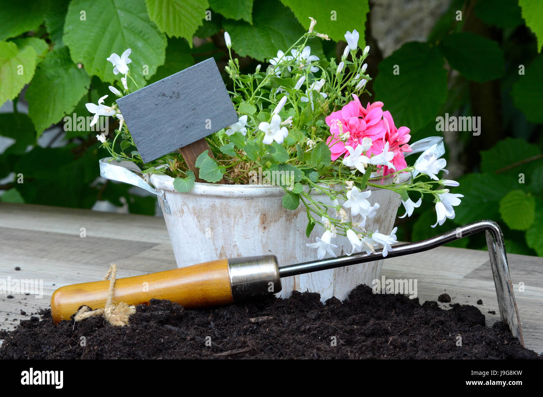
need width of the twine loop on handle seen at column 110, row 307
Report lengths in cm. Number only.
3.4
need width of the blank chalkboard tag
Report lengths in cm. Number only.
7.2
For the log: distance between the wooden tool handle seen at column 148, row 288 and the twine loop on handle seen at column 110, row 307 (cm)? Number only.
3.1
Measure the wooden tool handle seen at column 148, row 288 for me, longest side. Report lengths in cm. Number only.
12.0
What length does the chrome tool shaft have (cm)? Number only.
15.3
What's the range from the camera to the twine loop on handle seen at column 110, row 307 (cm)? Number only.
51.9
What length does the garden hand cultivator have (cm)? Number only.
30.6
